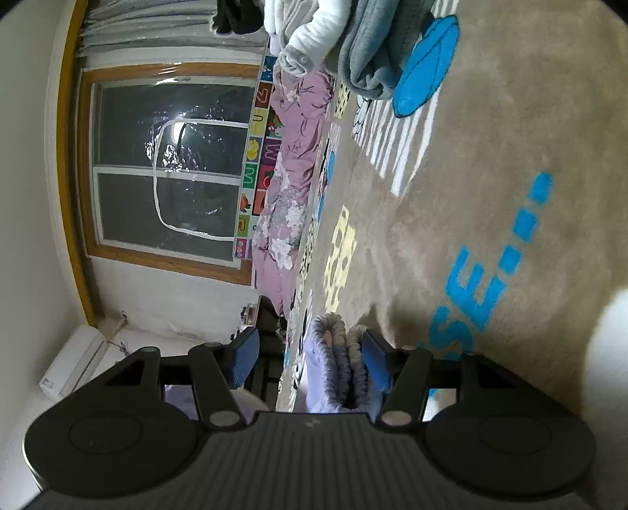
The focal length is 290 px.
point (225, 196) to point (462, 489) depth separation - 1.83 meters
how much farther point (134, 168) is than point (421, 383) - 1.70 meters
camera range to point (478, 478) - 0.03 meters
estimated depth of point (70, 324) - 1.97 meters
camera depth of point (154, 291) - 2.26 meters
